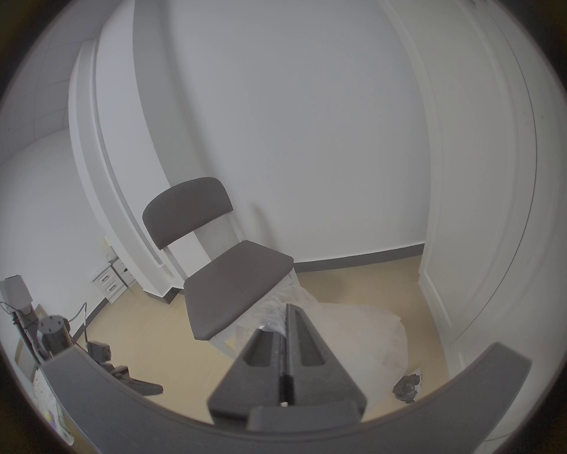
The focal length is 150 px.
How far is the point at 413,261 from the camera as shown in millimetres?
755

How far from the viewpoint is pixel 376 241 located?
2.642 feet

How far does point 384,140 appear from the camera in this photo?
55.3 cm

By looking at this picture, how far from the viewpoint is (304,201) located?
2.607 feet

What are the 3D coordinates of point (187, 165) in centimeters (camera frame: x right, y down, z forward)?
(-51.2, -33.1, 69.6)

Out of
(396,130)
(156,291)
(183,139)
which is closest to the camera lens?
(396,130)

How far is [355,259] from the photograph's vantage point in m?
0.895

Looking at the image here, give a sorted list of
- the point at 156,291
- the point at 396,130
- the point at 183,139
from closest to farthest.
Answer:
the point at 396,130
the point at 183,139
the point at 156,291

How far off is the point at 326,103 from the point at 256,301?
2.658 feet

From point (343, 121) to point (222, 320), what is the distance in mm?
859

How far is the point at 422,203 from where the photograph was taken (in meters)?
0.632

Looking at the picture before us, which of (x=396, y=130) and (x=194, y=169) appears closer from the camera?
(x=396, y=130)

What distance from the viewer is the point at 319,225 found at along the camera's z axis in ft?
2.759

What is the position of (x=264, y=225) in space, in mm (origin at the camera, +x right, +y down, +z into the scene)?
(-114, -16, 923)

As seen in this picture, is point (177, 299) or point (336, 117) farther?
point (177, 299)

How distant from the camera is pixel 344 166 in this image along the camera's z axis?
66.2 cm

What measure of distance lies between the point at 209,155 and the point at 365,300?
1.168m

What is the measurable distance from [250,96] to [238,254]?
746 mm

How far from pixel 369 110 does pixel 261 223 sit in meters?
0.819

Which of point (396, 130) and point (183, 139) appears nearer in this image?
point (396, 130)

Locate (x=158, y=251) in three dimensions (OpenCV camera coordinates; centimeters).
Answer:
(-94.2, 17.7, 94.3)

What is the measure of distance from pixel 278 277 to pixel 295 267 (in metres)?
0.582

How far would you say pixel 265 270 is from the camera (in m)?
0.494
